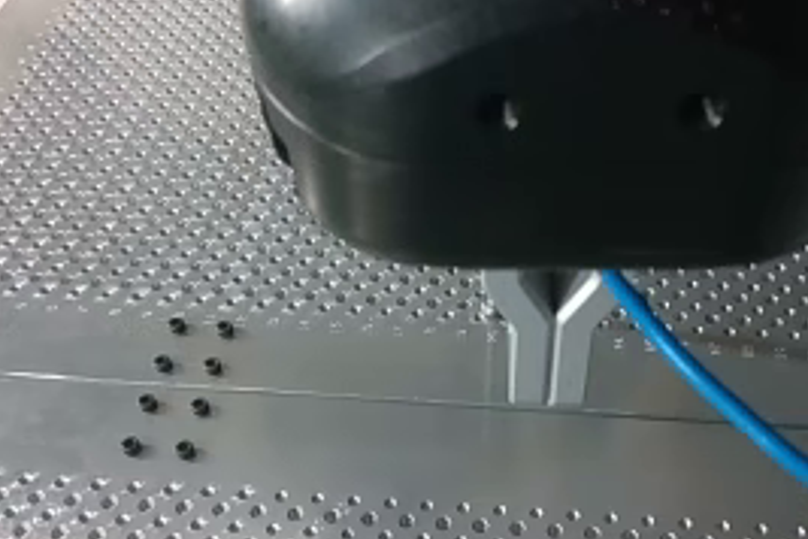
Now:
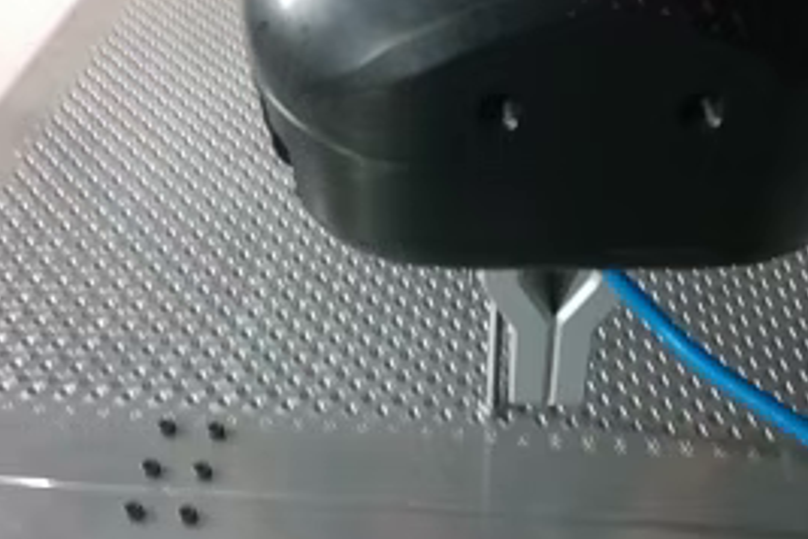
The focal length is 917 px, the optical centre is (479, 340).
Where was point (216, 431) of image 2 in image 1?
[225, 330]
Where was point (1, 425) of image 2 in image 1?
[16, 323]
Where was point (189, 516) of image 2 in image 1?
[201, 408]
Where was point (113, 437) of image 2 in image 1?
[125, 335]
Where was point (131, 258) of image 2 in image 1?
[137, 164]
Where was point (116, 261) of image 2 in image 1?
[122, 167]
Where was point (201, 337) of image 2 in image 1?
[208, 241]
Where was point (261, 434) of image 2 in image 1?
[269, 333]
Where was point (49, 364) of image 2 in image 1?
[61, 266]
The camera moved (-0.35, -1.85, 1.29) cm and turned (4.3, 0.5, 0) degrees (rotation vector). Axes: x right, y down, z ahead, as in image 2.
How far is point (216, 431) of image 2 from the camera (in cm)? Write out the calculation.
Match in image 1: (225, 330)
Lens distortion: small
Without the rotation = (225, 330) rotated by (-4.3, -0.5, 0) degrees = (216, 399)
Shift in y = 399 - 431 = -32 px
Pixels from centre = 399 - 340 = 59 px
Depth = (focal length * move down - pixels from centre * move ahead) / shift = (917 * (-1.85) - 59 * 1.29) / (-32) = (-1696.45 - 76.11) / (-32) = -1772.56 / (-32) = 55.4 cm
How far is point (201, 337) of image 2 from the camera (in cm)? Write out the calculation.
Match in image 1: (208, 241)
Lens distortion: small
Without the rotation = (208, 241) rotated by (-4.3, -0.5, 0) degrees = (201, 310)
Shift in y = 310 - 337 = -27 px
Pixels from centre = 310 - 340 = -30 px
Depth = (focal length * move down - pixels from centre * move ahead) / shift = (917 * (-1.85) - (-30) * 1.29) / (-27) = (-1696.45 - (-38.7)) / (-27) = -1657.75 / (-27) = 61.4 cm
